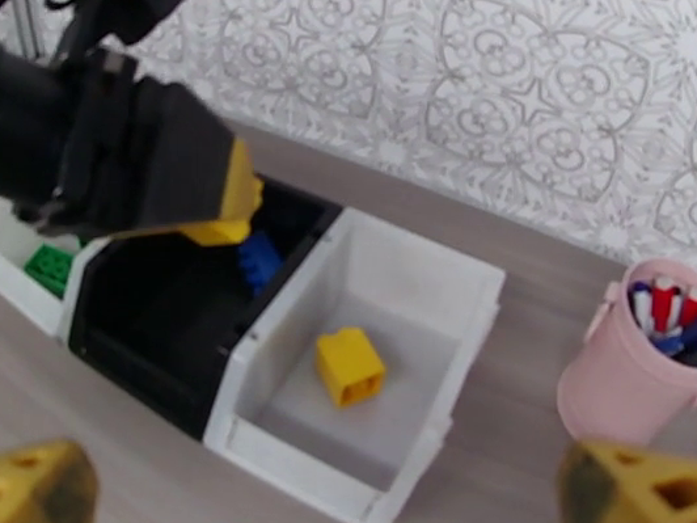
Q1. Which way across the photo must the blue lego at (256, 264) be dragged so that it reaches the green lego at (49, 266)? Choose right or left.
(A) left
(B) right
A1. A

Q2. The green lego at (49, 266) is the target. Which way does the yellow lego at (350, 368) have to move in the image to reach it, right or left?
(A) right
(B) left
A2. B

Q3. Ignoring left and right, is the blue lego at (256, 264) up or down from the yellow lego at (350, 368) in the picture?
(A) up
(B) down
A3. A

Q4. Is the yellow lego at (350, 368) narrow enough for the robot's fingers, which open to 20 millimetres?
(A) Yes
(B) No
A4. B

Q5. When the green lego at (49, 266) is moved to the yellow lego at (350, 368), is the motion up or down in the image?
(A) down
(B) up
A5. A

